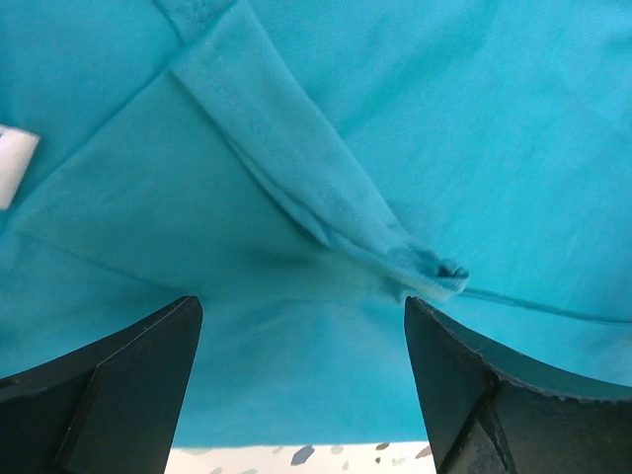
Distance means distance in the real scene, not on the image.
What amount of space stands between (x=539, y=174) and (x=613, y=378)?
0.864 ft

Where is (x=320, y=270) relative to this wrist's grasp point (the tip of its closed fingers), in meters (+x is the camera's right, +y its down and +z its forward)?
(0.007, -0.010, 0.032)

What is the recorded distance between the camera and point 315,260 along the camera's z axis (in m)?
0.177

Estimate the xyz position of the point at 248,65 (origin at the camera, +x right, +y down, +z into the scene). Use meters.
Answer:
(-0.027, -0.063, 0.137)

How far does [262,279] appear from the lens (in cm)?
17.0

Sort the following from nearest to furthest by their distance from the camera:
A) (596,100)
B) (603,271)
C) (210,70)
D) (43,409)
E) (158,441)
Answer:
(43,409)
(158,441)
(210,70)
(596,100)
(603,271)

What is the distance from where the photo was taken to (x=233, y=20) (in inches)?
5.15

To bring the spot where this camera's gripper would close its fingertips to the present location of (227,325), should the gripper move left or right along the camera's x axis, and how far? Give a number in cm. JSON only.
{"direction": "left", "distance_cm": 3.4}

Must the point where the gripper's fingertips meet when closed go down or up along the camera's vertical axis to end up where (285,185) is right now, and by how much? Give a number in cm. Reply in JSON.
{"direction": "up", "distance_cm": 4.7}

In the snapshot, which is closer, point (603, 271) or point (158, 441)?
point (158, 441)

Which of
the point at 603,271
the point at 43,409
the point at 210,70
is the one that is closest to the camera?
the point at 43,409

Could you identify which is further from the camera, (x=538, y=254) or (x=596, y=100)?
(x=538, y=254)

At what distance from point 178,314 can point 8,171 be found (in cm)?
7.1

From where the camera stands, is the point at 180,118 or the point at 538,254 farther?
the point at 538,254

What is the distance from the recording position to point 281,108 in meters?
0.148

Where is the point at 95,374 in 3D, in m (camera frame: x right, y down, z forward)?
(-0.047, 0.028, 0.078)

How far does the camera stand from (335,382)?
0.213 m

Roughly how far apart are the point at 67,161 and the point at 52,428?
9.1 cm

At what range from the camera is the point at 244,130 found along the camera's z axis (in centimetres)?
14.5

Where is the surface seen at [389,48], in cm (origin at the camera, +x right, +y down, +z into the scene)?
(2.8, -7.9, 15.7)

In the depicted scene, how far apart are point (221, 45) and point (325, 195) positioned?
2.73 inches

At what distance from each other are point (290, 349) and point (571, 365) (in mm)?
259

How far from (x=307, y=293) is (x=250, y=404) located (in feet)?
0.212

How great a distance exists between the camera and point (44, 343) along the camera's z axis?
0.143 metres

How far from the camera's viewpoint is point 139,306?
154 mm

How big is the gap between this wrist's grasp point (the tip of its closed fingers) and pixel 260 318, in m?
0.038

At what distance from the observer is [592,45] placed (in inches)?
7.95
